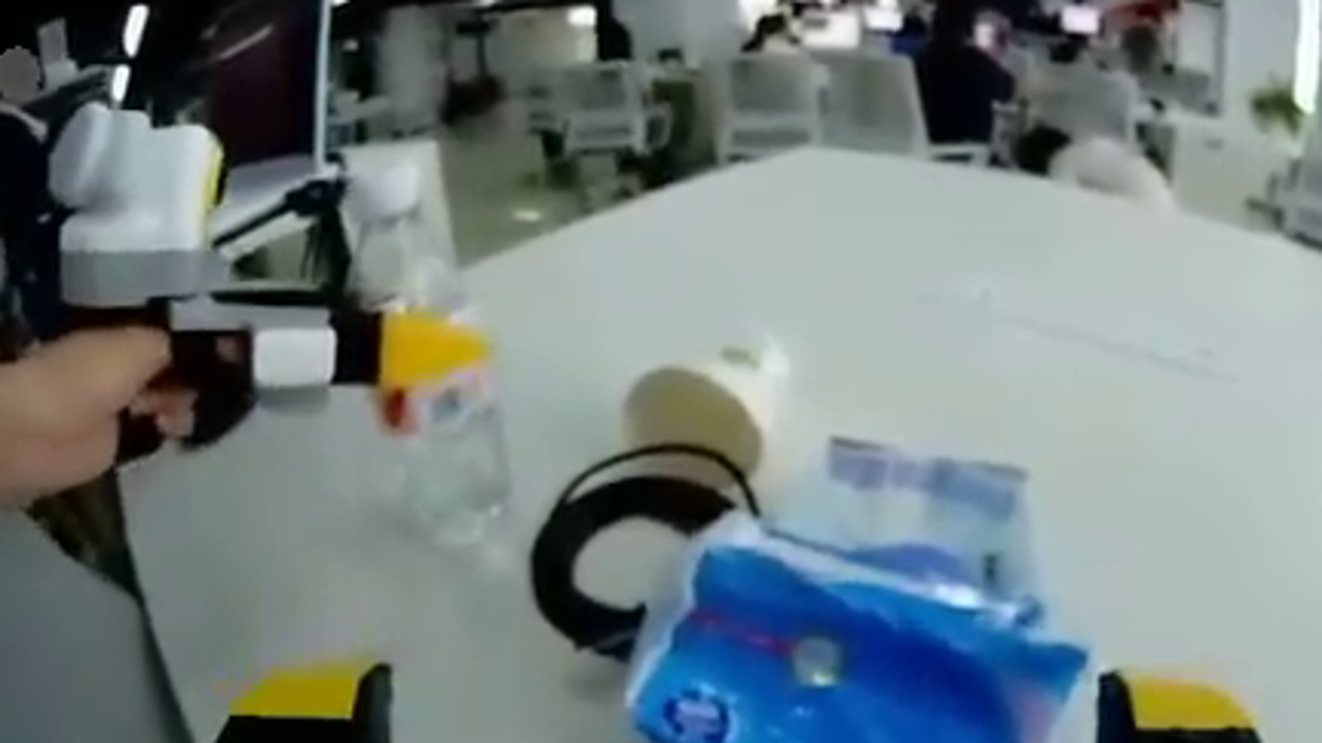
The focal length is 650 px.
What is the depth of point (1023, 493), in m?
0.279
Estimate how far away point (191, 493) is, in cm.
33.2
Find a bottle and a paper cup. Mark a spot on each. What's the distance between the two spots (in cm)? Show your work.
Bottle: at (445, 426), depth ≈ 26.5 cm
Paper cup: at (717, 402), depth ≈ 30.1 cm
Difference in the image plane ≈ 11.9 cm
Depth difference = 30.1 − 26.5 = 3.6 cm
Distance = √(difference in the image plane² + depth difference²) = √(11.9² + 3.6²) = 12.4 cm
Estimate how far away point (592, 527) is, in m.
0.301
